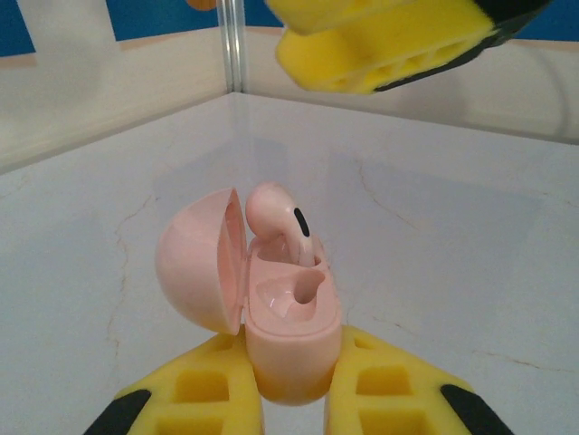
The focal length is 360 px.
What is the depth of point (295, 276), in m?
0.084
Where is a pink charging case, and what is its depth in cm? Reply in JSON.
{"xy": [212, 278], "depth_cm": 6.5}
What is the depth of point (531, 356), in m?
0.222
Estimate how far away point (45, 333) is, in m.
0.242
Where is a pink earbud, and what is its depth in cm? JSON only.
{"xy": [274, 215], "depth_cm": 8.7}
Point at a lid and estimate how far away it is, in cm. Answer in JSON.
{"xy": [202, 248], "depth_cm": 6.8}
